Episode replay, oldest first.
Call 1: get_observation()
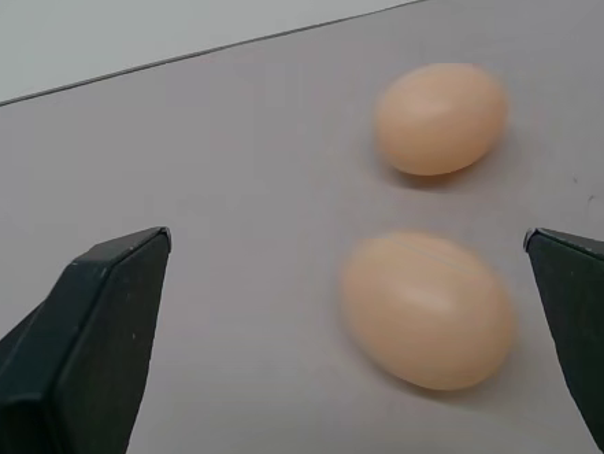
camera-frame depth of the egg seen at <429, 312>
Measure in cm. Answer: 13.4 cm.
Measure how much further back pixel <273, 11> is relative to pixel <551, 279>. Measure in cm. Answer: 18.6 cm.
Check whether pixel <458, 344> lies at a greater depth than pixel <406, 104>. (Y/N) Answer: N.
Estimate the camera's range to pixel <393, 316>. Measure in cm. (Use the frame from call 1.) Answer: 13.9 cm.
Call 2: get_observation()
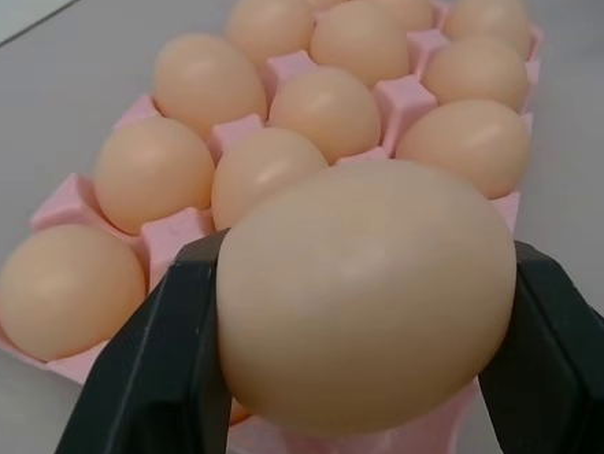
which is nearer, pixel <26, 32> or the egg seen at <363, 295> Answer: The egg seen at <363, 295>.
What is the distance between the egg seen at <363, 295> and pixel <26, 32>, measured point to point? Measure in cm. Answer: 28.2 cm.
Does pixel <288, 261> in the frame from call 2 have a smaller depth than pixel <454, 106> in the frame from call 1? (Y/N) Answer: Y.
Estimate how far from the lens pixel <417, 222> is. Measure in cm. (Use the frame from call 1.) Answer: 18.8 cm.
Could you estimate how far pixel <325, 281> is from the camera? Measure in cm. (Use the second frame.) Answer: 6.9 cm.
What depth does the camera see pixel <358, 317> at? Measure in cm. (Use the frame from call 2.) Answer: 6.8 cm.
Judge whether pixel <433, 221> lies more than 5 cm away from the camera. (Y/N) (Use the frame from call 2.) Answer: Y.
